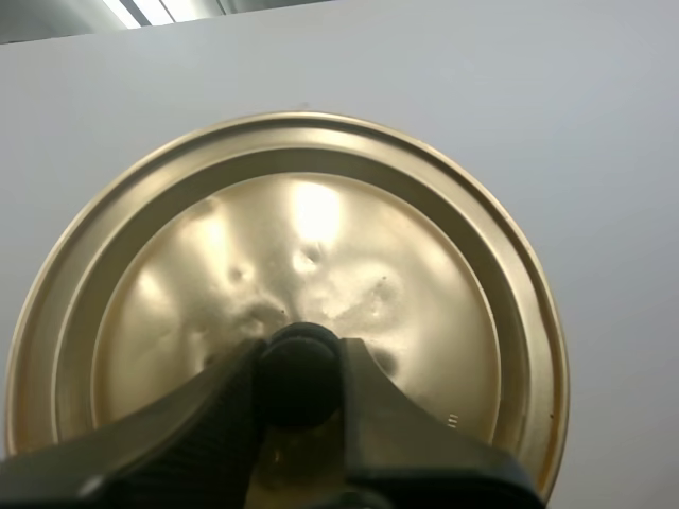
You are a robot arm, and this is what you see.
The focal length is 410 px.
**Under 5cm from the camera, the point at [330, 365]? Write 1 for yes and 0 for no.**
0

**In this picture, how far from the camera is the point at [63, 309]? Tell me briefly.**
Depth: 14.2cm.

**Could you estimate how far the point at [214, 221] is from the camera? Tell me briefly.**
The camera is 15.7cm from the point at [214, 221].

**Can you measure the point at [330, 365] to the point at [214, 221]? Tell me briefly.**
I get 7.5cm.

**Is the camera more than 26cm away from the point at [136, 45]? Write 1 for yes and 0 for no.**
1

